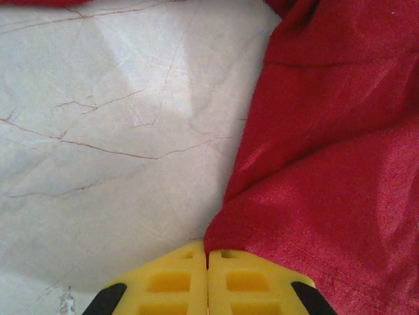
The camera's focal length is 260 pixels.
Measured from the camera, the t-shirt at (327, 165) is 103 mm away.
Relative to the camera, the surface at (168, 67) sits at a depth of 90 mm.
The distance between the lens and the surface at (289, 15) is 95 mm.
Comparing how far the surface at (53, 167) and the surface at (274, 17) are from the camera, the farther is the surface at (274, 17).
The depth of the surface at (209, 90) is 95 mm.
From the lens, the surface at (385, 268) is about 118 mm away.
From the t-shirt at (327, 165) to the surface at (209, 90) it is 55 mm.
